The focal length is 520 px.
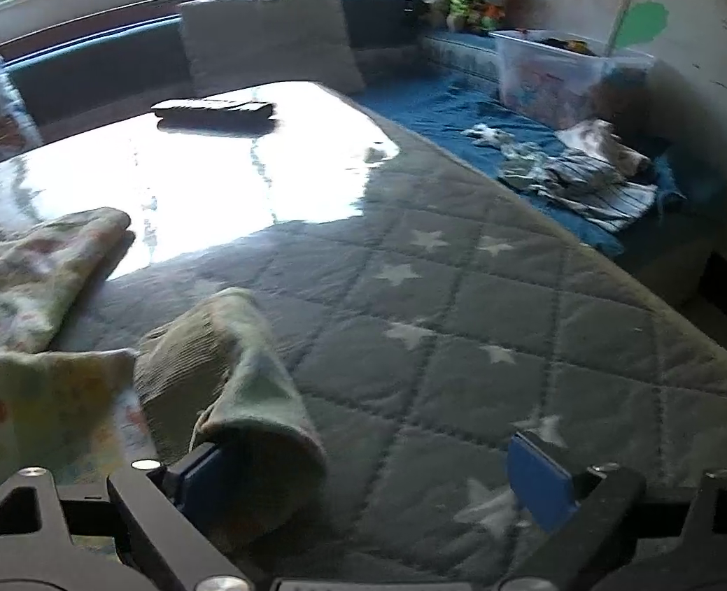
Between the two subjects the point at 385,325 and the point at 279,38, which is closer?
the point at 385,325

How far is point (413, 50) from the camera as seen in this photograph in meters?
1.951

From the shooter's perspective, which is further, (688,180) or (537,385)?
(688,180)

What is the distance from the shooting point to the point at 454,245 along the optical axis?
0.292 meters

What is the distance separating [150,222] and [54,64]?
5.512ft

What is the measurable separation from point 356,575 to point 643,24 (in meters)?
1.340

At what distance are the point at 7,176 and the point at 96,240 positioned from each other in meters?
0.316

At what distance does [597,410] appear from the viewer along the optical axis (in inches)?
7.44

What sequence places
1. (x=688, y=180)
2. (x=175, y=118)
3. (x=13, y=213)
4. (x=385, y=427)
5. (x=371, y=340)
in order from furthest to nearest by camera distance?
(x=688, y=180), (x=175, y=118), (x=13, y=213), (x=371, y=340), (x=385, y=427)

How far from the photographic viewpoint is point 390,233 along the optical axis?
0.307 meters

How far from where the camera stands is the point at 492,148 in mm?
1234

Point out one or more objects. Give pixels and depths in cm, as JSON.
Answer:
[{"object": "grey star-quilted table cover", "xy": [481, 318], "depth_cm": 23.9}, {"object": "blue sofa", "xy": [451, 113], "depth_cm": 146.3}]

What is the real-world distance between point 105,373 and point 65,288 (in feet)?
0.313

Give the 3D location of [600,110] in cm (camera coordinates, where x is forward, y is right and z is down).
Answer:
(120.0, 61.5, -49.1)

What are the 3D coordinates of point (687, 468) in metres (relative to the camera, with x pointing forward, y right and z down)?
(0.161, 0.123, 0.065)

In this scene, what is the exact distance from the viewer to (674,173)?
1067 mm

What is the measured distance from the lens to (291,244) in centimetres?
30.2

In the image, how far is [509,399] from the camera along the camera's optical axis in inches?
7.81
